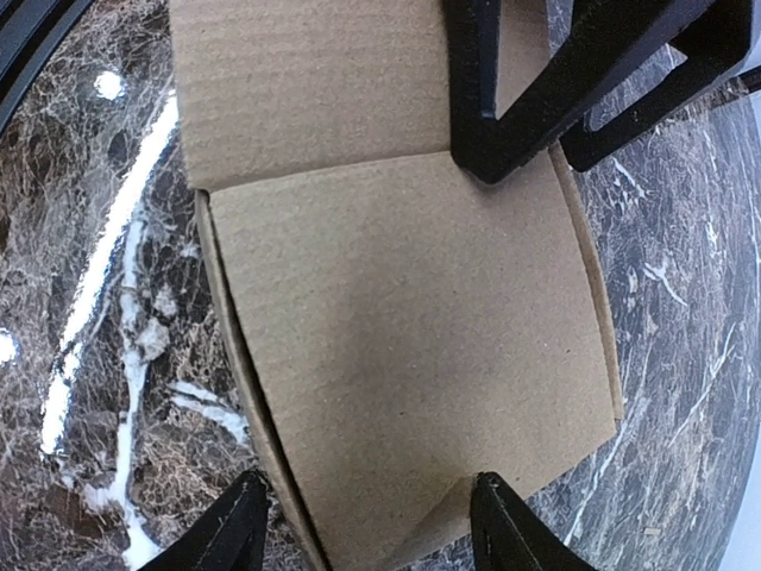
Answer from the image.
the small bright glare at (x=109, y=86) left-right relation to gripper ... left
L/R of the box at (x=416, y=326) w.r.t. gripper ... right
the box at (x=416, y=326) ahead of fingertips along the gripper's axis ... 1.6 cm
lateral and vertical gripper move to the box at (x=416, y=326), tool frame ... 1.0 cm right, 4.0 cm up
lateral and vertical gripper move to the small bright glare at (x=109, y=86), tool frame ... 10.5 cm left, 10.5 cm up
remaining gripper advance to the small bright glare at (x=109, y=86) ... 8.7 cm
